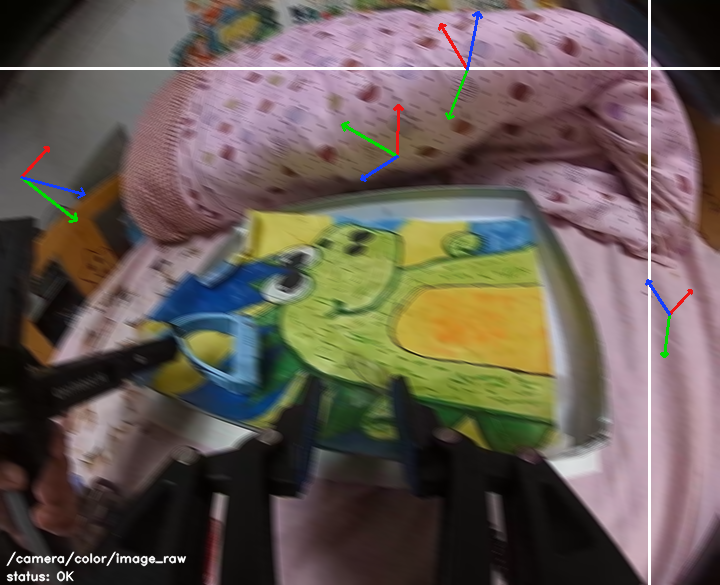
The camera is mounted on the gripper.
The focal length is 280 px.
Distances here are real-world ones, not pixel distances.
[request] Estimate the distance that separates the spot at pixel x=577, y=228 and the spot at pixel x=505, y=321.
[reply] 17.4cm.
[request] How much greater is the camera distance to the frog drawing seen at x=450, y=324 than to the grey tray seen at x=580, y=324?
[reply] 5.8cm.
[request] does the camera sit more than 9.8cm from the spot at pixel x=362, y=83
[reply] Yes.
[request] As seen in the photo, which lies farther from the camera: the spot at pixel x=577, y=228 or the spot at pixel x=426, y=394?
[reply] The spot at pixel x=577, y=228.
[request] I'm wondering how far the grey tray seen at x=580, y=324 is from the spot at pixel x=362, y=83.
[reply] 26.2cm.
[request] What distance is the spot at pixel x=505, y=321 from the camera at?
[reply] 17.6cm.
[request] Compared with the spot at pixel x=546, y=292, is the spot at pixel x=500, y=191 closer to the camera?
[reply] No.
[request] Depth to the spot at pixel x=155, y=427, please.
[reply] 19.1cm.
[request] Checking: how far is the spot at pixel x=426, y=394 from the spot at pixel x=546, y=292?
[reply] 12.8cm.
